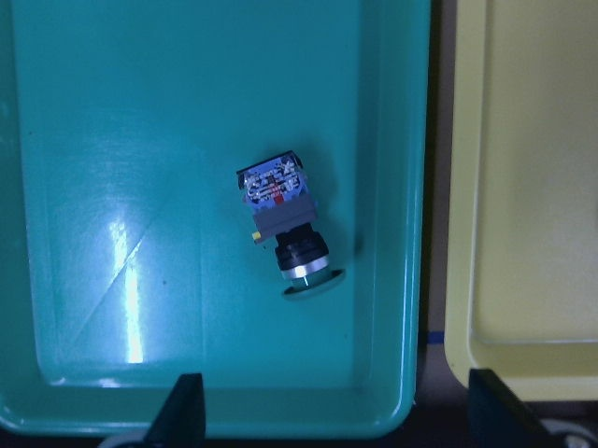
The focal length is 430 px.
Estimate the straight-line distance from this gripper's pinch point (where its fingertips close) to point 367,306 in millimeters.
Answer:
108

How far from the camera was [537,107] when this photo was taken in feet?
0.815

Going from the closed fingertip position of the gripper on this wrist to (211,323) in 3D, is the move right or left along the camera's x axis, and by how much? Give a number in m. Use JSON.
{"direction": "left", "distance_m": 0.067}

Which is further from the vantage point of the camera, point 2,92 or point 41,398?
point 41,398

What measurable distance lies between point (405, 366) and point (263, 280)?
9.6cm

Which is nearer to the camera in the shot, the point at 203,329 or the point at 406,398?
the point at 406,398

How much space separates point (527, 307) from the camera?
0.265 meters

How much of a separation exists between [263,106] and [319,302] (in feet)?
0.398

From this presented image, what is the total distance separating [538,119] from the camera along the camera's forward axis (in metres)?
0.249

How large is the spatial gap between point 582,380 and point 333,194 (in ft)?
0.573

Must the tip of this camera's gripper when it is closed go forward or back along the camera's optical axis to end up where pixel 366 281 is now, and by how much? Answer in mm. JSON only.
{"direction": "forward", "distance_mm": 102}

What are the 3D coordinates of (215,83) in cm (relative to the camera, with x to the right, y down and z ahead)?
(-4.9, -8.0, 24.8)

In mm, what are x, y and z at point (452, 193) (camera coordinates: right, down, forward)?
(79, -16, 228)

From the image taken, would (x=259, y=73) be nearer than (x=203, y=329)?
Yes

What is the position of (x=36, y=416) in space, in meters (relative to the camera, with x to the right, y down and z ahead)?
(-0.157, 0.115, 0.256)

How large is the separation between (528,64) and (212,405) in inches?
10.69

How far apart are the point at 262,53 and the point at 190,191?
0.293ft

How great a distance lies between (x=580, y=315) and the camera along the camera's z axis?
0.266m

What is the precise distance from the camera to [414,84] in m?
0.229

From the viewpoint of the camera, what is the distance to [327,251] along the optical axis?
23.7 centimetres

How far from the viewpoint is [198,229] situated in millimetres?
260

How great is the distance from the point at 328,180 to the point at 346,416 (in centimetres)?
13.9

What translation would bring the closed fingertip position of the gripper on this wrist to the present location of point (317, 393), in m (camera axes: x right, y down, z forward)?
(-0.002, 0.048, 0.109)

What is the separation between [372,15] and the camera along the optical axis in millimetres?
240

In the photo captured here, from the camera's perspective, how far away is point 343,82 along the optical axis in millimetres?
247
